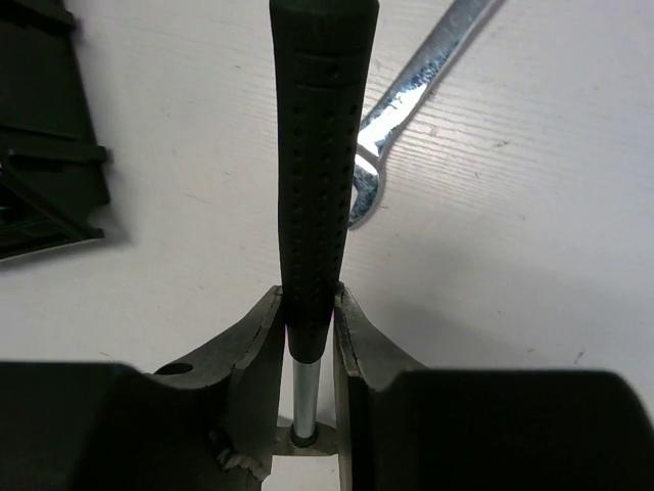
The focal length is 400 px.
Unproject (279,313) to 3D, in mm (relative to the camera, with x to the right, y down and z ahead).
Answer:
(-14, 18, 116)

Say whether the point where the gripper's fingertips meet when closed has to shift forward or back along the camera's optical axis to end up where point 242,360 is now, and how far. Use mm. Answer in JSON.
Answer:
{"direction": "back", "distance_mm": 69}

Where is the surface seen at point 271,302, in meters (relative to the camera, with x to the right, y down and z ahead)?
(-0.017, 0.015, 0.121)

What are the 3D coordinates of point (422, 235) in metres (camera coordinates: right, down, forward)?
(0.054, -0.009, 0.227)

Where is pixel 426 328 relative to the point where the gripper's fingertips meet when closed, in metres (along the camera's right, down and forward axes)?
(0.064, 0.028, 0.082)

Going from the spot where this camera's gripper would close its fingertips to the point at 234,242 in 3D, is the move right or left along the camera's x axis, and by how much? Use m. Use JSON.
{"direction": "left", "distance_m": 0.053}

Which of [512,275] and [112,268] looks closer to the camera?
[512,275]

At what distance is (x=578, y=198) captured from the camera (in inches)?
8.05

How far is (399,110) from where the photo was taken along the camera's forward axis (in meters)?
0.22

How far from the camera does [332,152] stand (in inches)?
3.48

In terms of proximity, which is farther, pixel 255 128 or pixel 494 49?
pixel 255 128

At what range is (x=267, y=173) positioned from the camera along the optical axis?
0.25 meters

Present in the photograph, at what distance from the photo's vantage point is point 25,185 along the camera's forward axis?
211mm

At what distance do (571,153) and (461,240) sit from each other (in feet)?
0.23

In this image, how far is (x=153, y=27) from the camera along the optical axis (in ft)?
0.84

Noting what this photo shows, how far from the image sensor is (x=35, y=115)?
226 millimetres

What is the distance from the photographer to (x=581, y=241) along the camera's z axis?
20.6 cm

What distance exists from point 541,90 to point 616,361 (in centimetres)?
14.7

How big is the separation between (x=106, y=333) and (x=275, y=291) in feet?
0.73

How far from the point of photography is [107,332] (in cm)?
29.3

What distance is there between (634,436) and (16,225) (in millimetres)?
307

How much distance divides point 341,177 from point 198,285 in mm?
199

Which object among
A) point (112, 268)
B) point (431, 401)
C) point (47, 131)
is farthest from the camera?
point (112, 268)

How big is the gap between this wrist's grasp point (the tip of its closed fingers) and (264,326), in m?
0.05

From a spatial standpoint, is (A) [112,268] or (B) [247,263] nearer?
(B) [247,263]

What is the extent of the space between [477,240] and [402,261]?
43mm

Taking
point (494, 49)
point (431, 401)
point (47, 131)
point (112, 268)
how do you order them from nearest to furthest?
point (431, 401), point (494, 49), point (47, 131), point (112, 268)
